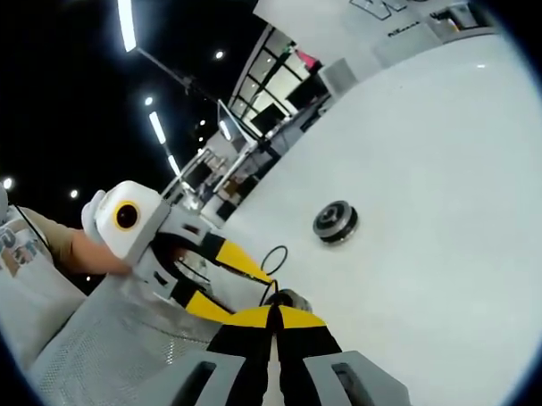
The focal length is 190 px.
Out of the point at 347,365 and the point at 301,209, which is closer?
the point at 347,365

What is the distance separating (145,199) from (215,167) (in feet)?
15.371

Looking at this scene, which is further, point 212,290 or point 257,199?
point 257,199

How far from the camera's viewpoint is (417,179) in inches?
5.20

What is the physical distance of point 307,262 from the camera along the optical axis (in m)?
0.173

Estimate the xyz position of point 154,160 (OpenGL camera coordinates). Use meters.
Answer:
(-2.678, 1.022, -3.702)

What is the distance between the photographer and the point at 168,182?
479.0cm

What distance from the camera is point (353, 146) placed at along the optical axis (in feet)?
0.958

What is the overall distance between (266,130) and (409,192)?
2691 millimetres

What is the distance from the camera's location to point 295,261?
0.189 metres

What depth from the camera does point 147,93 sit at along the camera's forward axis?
204.6cm

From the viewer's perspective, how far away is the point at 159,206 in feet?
0.540

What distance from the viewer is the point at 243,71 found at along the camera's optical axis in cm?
337.6

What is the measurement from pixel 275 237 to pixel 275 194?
6.62 inches

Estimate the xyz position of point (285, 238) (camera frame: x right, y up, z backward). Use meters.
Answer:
(0.018, -0.046, -0.241)

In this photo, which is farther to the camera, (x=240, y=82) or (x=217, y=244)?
(x=240, y=82)

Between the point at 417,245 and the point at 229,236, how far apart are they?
420 millimetres
